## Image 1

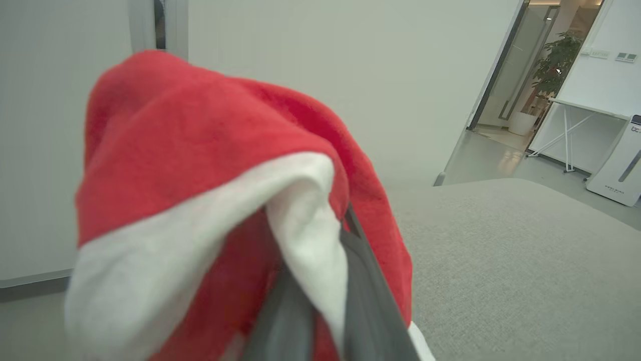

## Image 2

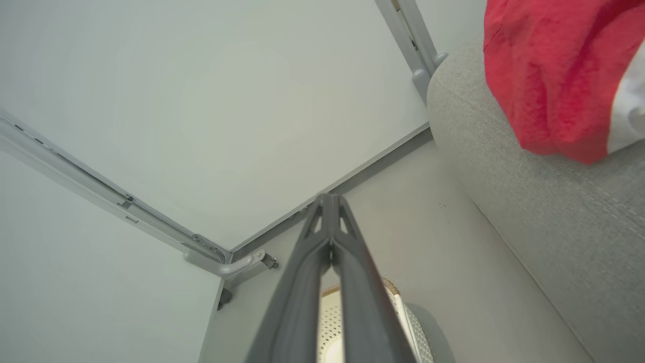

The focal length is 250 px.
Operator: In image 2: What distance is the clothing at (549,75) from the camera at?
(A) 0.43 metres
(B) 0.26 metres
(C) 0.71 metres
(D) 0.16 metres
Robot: (D)
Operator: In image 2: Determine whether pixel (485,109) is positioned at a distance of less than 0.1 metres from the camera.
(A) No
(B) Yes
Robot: (A)
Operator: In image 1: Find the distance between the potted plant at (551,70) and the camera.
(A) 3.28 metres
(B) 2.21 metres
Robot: (A)
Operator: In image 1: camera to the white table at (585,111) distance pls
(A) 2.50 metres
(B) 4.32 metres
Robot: (A)
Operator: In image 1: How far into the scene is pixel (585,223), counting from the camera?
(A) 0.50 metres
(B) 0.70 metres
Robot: (A)
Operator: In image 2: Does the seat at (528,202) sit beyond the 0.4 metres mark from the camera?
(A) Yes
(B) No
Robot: (B)
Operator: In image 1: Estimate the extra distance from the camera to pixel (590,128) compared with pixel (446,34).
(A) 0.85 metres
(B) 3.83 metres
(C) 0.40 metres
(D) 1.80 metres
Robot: (D)
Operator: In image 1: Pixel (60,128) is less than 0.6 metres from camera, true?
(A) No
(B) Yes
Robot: (B)
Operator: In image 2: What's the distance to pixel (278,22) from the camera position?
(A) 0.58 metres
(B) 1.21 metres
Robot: (A)
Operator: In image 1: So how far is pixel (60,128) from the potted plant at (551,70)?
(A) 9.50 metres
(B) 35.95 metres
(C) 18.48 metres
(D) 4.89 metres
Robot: (D)
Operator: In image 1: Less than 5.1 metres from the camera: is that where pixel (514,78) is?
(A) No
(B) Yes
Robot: (B)
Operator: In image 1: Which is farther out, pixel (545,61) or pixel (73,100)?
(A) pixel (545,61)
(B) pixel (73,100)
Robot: (A)
